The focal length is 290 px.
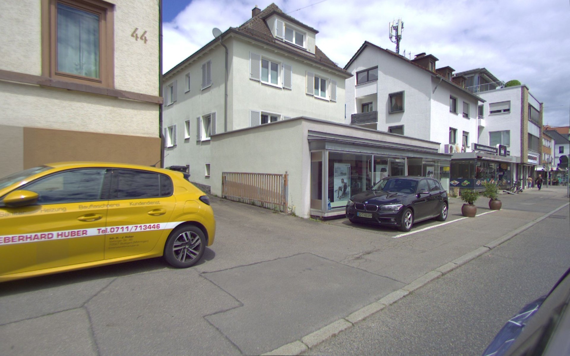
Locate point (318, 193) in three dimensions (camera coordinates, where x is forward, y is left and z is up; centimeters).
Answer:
(1044, -130, -66)

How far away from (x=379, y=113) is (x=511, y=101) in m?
18.0

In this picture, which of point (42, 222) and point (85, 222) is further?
point (85, 222)

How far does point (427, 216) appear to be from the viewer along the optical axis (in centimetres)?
889

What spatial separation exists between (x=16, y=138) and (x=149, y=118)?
7.13ft

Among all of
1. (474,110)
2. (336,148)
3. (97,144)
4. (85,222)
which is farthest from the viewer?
(474,110)

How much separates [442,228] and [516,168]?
105 feet

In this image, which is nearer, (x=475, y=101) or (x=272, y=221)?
(x=272, y=221)

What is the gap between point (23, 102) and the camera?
16.1ft

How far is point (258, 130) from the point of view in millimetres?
10961

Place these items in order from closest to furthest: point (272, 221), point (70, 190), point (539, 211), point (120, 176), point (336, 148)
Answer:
point (120, 176), point (70, 190), point (272, 221), point (336, 148), point (539, 211)

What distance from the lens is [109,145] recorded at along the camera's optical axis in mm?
5692

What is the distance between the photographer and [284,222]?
328 inches

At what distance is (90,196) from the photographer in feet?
11.8

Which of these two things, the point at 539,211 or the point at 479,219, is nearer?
the point at 479,219

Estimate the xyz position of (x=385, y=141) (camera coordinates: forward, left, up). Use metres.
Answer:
(12.51, -4.41, 1.37)

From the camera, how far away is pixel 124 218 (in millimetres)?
3728

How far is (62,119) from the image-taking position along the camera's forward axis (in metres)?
5.25

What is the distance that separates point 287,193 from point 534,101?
39701mm

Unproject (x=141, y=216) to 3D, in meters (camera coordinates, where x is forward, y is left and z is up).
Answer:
(3.87, 1.83, -0.52)

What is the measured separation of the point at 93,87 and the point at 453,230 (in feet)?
29.4

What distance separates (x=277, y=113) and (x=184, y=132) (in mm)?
6466

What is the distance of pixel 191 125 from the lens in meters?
18.0
